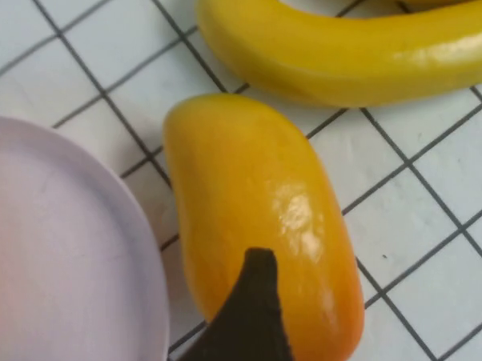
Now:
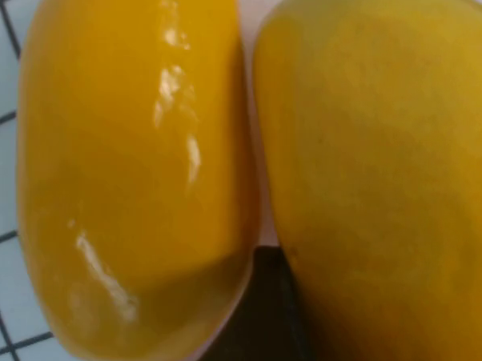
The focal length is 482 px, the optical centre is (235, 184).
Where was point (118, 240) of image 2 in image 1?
out of view
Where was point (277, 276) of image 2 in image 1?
on the gripper
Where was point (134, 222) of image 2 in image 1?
out of view
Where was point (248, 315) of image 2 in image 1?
on the gripper
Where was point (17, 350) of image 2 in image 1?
out of view
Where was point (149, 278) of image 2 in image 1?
out of view
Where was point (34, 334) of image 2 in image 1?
out of view
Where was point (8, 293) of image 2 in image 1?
out of view
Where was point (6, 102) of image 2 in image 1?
out of view
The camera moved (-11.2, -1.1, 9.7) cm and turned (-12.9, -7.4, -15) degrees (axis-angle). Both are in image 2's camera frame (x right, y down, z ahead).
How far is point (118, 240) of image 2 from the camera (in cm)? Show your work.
Same point in image 1: out of view, so can't triangulate
Depth ≈ 10.9 cm
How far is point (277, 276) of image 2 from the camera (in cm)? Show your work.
Same point in image 1: it moves with the camera, so can't triangulate
Depth ≈ 9.6 cm
